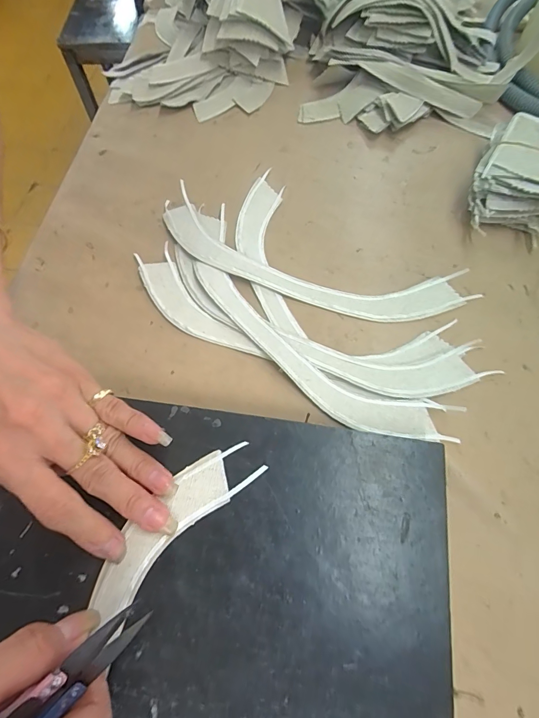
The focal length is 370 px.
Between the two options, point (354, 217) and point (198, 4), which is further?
point (198, 4)

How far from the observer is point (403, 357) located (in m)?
0.27

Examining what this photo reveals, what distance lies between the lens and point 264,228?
12.52 inches

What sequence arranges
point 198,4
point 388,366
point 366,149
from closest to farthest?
point 388,366 → point 366,149 → point 198,4

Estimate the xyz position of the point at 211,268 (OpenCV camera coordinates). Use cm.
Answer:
(-4.6, -7.3, 29.5)

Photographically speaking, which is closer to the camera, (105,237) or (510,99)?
(105,237)

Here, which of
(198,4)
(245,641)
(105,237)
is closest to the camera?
(245,641)

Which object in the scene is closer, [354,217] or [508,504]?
[508,504]

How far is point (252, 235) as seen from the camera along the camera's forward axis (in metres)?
0.31

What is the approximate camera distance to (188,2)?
39.9 cm

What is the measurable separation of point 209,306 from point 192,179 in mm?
145

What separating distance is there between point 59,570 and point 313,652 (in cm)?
13.4

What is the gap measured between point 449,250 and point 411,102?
0.18 m

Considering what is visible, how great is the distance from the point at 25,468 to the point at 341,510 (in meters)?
0.16

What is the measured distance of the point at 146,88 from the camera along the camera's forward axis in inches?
15.12

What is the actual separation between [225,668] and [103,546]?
0.08 metres

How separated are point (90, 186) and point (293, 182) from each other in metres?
0.19

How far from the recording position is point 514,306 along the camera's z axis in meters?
0.28

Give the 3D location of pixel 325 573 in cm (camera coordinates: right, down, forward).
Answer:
(2.9, 11.1, 19.0)

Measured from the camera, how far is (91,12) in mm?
941

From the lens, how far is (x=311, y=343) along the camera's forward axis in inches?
10.52

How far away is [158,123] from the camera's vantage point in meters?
0.38

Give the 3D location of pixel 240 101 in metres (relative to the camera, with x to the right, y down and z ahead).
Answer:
(-0.032, -0.275, 0.392)
